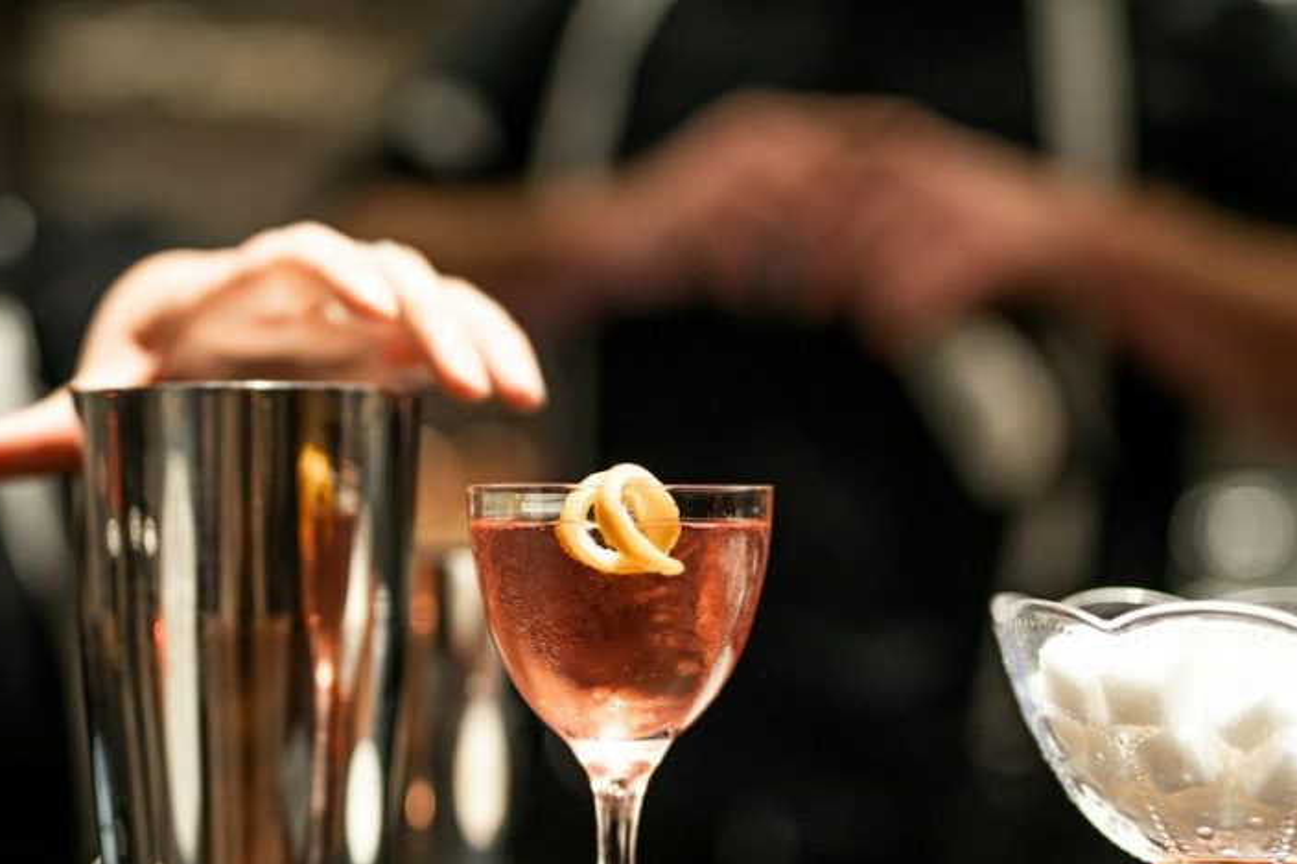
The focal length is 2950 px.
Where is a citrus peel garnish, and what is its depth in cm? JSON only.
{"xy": [621, 524], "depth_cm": 69.1}
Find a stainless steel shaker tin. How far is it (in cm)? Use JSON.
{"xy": [247, 700], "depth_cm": 74.6}
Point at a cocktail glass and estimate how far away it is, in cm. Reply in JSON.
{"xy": [619, 739], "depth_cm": 72.9}
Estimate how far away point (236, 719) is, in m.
0.75
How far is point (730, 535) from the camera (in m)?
0.71
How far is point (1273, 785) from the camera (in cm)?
68.7
